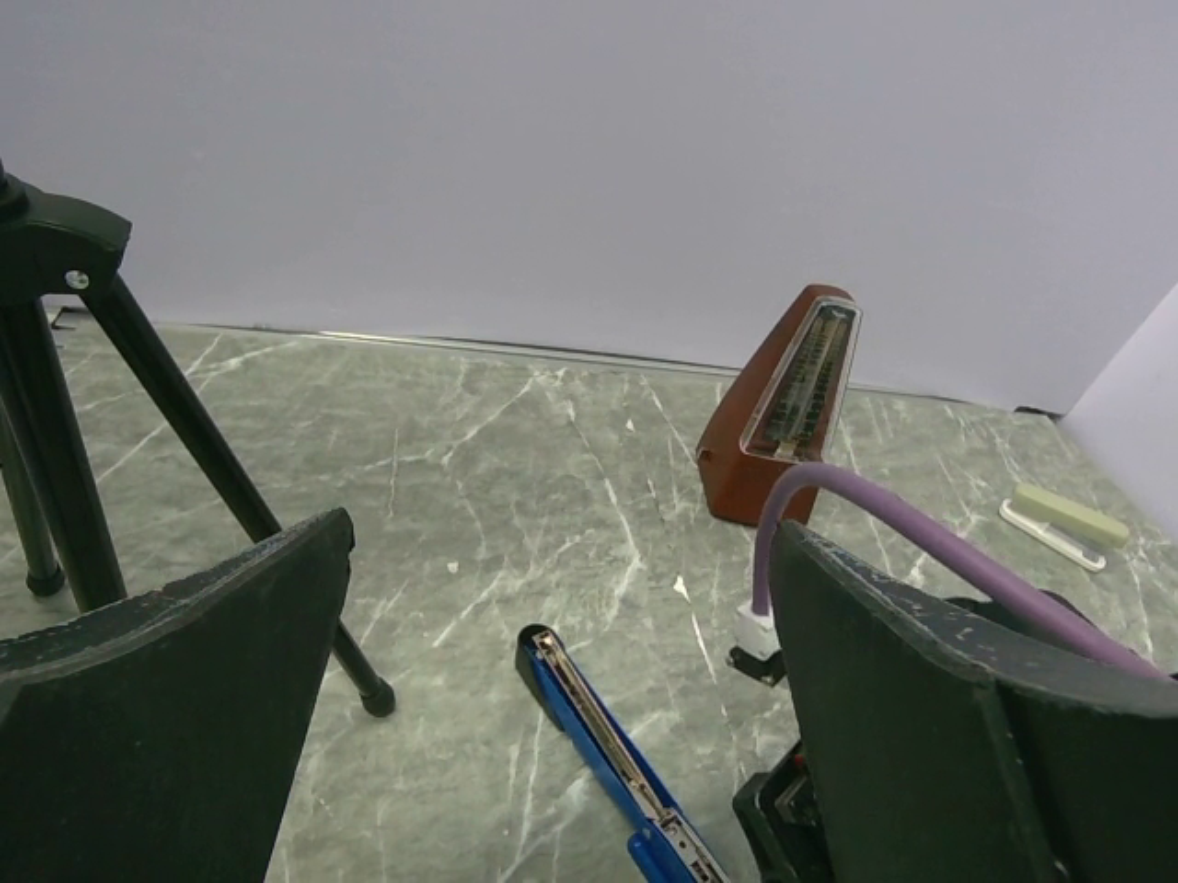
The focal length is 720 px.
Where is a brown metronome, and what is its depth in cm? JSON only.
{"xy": [775, 418], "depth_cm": 59.7}
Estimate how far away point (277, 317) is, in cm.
71.7
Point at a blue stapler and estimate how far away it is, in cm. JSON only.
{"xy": [665, 845], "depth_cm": 38.8}
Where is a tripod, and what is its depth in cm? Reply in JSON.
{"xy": [63, 247], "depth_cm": 20.5}
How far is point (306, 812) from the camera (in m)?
0.383
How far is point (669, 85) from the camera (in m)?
0.632
